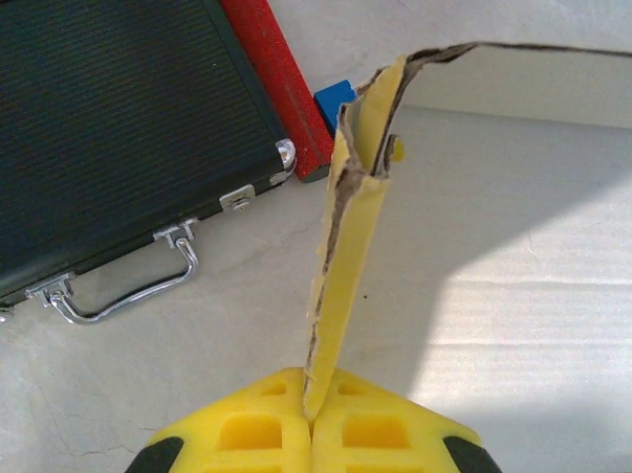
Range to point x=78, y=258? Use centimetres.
approx. 27 centimetres
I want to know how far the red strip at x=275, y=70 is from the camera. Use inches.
approx. 13 inches
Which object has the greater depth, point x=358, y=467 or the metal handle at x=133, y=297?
the metal handle at x=133, y=297
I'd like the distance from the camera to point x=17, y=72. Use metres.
approx. 0.28 metres
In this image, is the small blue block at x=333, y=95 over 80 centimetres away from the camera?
no
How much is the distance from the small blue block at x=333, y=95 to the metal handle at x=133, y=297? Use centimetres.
approx. 22 centimetres
